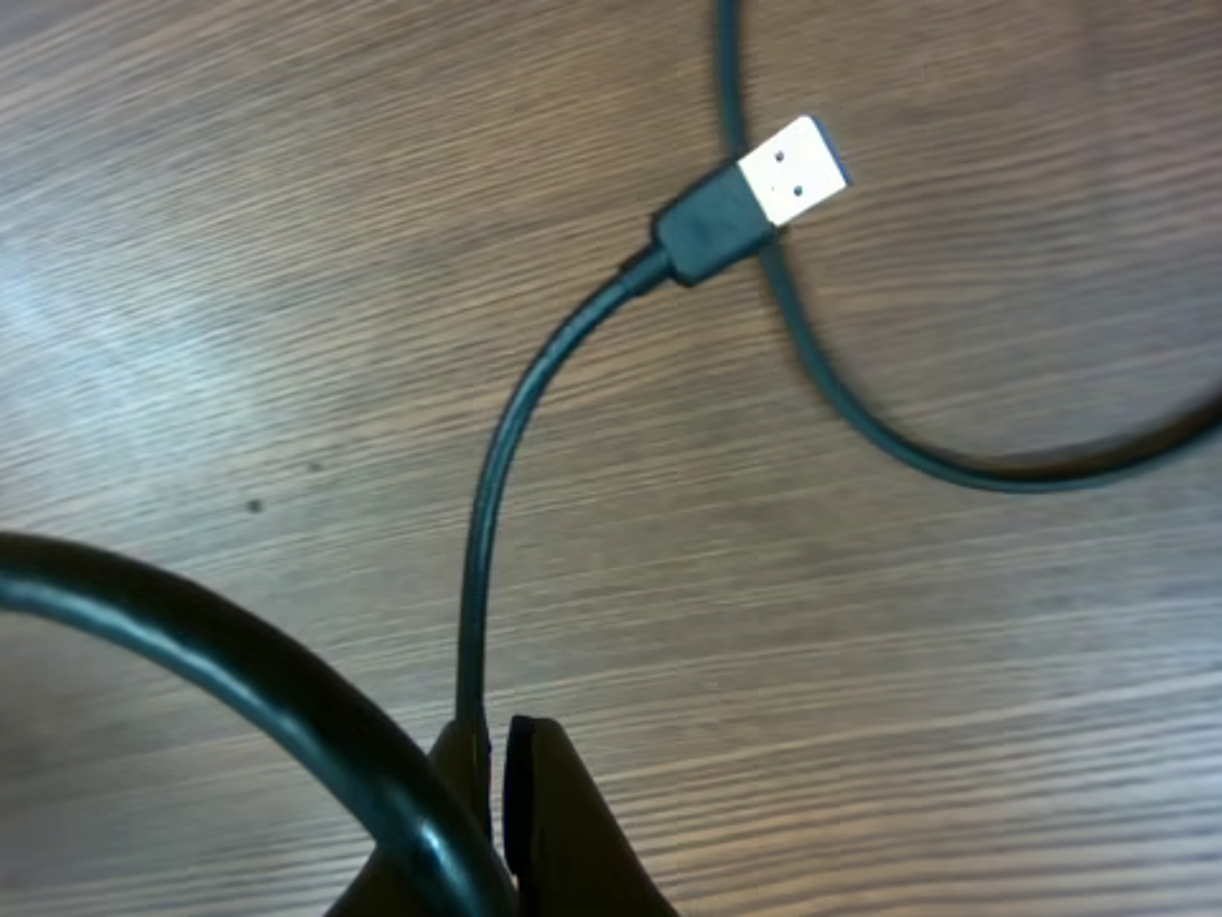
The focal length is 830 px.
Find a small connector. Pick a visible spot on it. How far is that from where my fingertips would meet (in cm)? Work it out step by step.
Where the fingertips would meet: pixel (504, 759), depth: about 9.5 cm
Small connector: pixel (744, 215), depth: about 12.0 cm
Forward = object depth - fingertip depth = 12.0 - 9.5 = 2.5 cm
Right of the fingertips: about 3.5 cm
Down from the fingertips: about -7.0 cm
Distance = sqrt(forward^2 + right^2 + down^2) = sqrt(2.5^2 + 3.5^2 + (-7.0)^2) = 8.2 cm
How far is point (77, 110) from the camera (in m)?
0.253
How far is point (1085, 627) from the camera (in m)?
0.233
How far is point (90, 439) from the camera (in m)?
0.273
